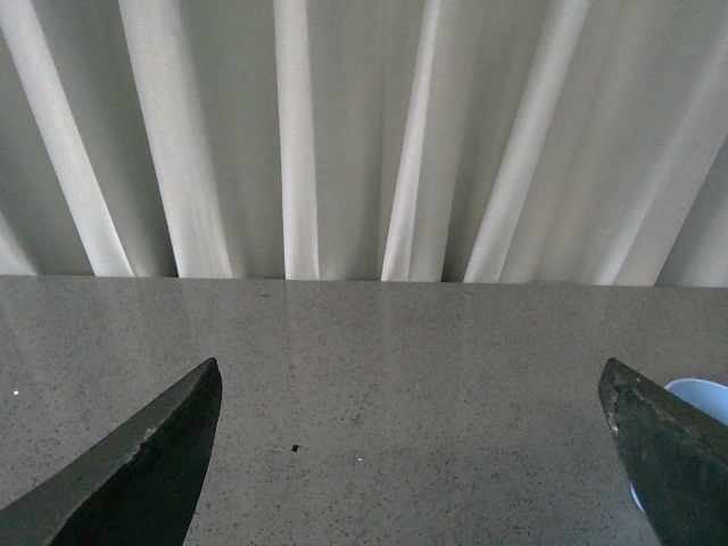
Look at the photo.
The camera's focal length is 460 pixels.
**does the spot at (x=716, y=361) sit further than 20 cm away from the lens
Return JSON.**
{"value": true}

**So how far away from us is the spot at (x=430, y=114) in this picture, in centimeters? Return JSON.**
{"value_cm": 48.6}

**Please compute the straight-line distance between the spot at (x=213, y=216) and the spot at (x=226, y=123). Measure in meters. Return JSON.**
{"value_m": 0.117}

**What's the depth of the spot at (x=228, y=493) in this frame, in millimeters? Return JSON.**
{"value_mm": 363}

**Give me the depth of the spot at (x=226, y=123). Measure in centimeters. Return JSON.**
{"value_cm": 53.1}

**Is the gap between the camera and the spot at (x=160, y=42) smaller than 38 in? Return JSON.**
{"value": true}

